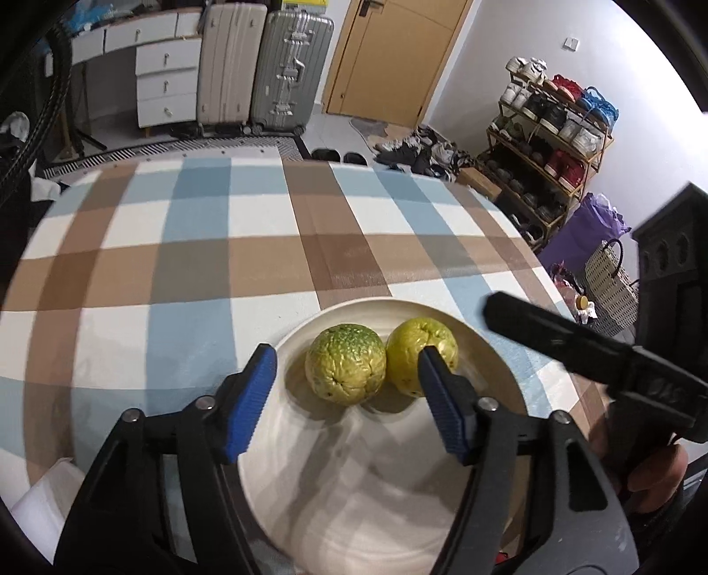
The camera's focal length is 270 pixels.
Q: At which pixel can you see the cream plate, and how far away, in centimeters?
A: (354, 509), 11 centimetres
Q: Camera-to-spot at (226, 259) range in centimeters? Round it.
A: Approximately 20 centimetres.
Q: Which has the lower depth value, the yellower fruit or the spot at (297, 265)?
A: Looks like the yellower fruit.
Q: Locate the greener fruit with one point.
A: (345, 369)
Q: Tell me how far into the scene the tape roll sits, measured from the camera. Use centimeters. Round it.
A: No tape roll in view, so I can't say.
